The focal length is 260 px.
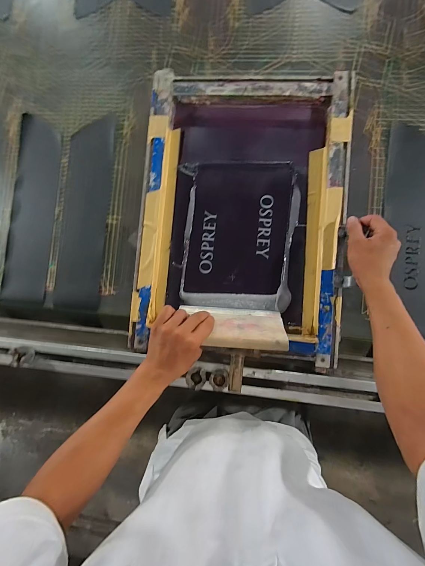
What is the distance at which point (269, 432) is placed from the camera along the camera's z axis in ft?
1.292

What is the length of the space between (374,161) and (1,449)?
6.838 feet

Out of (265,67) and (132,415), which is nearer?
(132,415)

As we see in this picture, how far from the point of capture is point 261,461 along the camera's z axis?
1.033 feet

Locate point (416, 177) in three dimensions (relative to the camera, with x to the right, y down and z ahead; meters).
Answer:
(0.402, -0.208, 0.509)

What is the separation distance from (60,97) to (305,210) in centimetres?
60.7

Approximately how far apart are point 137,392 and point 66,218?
1.382ft

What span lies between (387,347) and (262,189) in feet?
1.166

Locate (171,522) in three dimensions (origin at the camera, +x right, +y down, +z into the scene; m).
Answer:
(-0.039, 0.232, 0.251)

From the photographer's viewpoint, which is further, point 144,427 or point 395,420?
point 144,427

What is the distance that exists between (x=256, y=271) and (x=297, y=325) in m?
0.131

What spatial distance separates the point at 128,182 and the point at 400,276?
583 millimetres

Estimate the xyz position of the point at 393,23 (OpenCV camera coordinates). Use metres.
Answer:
(0.362, -0.521, 0.520)

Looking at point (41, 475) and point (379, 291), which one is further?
point (379, 291)

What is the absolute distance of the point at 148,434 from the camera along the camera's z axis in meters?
0.702

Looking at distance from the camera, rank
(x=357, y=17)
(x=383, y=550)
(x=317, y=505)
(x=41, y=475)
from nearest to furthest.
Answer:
(x=383, y=550) < (x=317, y=505) < (x=41, y=475) < (x=357, y=17)

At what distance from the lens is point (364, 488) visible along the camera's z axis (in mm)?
1169

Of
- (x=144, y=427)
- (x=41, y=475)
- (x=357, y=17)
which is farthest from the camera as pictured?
(x=144, y=427)

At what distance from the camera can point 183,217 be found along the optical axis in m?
0.542

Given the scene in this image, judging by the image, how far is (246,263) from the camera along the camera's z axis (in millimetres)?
527

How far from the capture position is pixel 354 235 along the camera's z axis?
1.423 feet

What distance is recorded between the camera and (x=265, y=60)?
1.782ft

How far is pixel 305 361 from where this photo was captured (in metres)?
0.487
